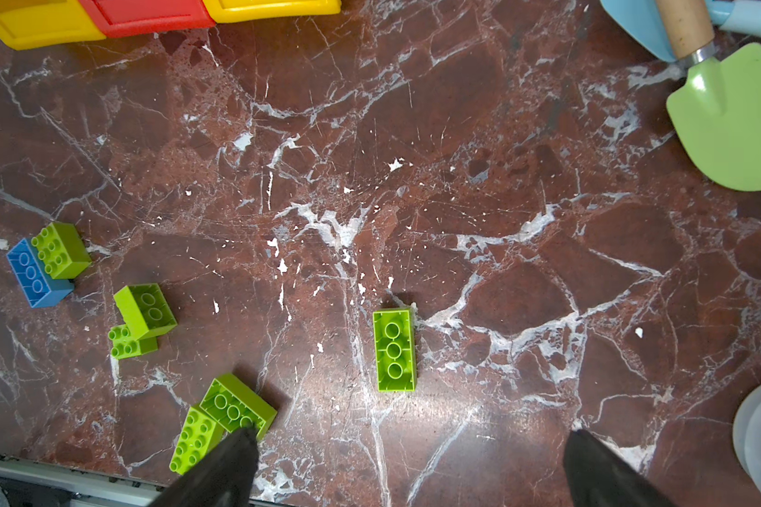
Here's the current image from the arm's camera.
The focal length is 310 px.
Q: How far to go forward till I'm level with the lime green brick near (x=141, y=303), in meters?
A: ~0.201 meters
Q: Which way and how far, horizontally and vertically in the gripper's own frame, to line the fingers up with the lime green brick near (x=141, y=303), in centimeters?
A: 25.7 centimeters to the left; 8.4 centimeters down
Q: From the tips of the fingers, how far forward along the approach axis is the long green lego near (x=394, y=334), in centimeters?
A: ~15.3 centimeters
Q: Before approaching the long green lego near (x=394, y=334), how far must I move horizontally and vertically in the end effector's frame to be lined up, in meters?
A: 0.007 meters to the left; 0.084 meters down
